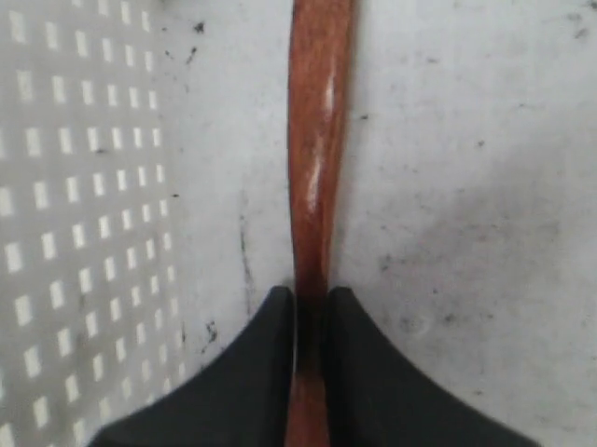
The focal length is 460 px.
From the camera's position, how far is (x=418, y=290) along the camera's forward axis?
12.5 cm

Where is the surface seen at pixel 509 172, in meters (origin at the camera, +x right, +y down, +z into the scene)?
(0.054, -0.008, 0.117)

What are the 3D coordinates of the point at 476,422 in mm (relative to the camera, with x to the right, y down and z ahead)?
(24, 29, 62)

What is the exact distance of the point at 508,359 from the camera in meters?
0.128

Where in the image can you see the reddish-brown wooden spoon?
(317, 149)

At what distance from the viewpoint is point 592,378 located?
0.127 m

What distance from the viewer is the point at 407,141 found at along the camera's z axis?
11.7cm

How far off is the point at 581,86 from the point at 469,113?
0.027 meters

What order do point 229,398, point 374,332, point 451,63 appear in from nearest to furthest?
point 229,398, point 374,332, point 451,63

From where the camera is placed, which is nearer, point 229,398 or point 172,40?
point 229,398

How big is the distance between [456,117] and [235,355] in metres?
0.078

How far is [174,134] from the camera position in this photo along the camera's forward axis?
122 millimetres

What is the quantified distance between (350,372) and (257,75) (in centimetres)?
7.5

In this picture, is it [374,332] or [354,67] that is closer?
[374,332]

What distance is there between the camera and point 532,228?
0.120 meters

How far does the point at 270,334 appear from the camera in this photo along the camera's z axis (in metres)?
0.089

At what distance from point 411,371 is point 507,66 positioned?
77 millimetres

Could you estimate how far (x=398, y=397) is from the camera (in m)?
0.068
